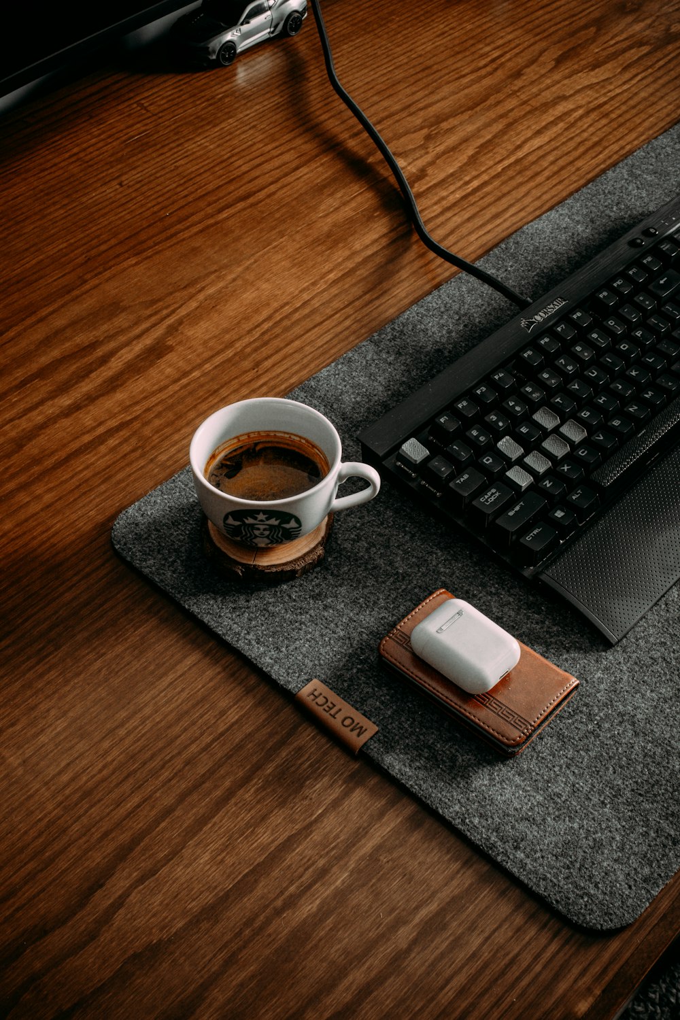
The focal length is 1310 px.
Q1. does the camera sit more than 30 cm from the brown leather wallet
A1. yes

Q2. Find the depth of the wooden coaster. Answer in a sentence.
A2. The camera is 68.5 cm from the wooden coaster.

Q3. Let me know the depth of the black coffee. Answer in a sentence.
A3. It's about 68.8 cm away.

